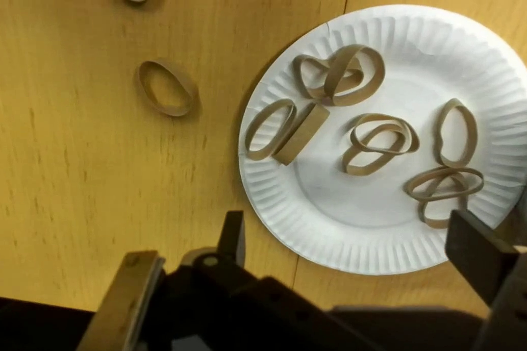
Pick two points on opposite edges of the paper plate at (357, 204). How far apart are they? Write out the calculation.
Physical size ~ 23.0 cm
Opposite edges: (263, 223), (515, 53)
Size in pixels = sqrt((515 - 263)**2 + (223 - 53)**2) = 304 px
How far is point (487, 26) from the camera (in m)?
0.251
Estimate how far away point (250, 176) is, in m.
0.318
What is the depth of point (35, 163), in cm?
34.5
